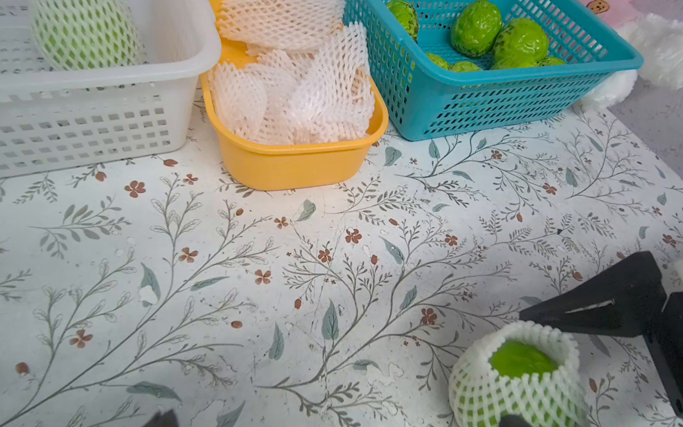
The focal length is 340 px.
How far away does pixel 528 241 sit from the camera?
14.19 inches

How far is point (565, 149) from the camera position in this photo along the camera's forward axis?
0.476 meters

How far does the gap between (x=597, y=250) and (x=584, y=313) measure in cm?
21.9

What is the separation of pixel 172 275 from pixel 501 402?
240 millimetres

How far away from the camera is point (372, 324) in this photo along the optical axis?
0.268 metres

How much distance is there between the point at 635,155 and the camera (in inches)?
20.06

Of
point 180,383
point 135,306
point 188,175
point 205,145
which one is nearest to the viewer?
point 180,383

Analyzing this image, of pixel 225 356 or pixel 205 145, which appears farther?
pixel 205 145

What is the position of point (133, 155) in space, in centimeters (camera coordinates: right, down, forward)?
(-18.2, -4.6, 29.9)

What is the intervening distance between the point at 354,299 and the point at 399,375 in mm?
66

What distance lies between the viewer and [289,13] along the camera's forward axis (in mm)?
381

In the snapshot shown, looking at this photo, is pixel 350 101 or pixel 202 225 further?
pixel 350 101

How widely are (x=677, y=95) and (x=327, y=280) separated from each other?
63.9 centimetres

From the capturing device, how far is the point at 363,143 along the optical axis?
0.956ft

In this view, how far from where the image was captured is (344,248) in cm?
30.3

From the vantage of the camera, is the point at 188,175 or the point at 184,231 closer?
the point at 184,231

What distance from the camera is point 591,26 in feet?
1.572

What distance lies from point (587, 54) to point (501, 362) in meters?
0.470

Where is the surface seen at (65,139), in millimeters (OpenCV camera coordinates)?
(-203, -50, 252)

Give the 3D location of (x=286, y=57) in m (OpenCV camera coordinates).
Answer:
(-0.060, -0.157, 0.380)

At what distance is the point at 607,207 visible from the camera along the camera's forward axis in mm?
426

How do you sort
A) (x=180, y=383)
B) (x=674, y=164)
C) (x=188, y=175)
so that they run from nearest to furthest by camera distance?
(x=180, y=383)
(x=188, y=175)
(x=674, y=164)

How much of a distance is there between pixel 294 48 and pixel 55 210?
0.266 meters
